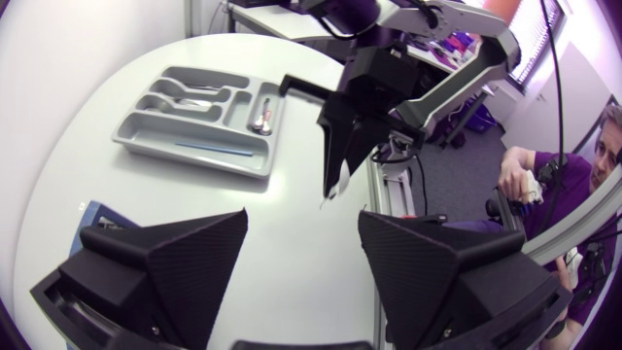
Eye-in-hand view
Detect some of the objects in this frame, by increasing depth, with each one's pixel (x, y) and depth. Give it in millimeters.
gray cutlery tray: [198, 117], 474 mm
blue plastic container: [481, 121], 1893 mm

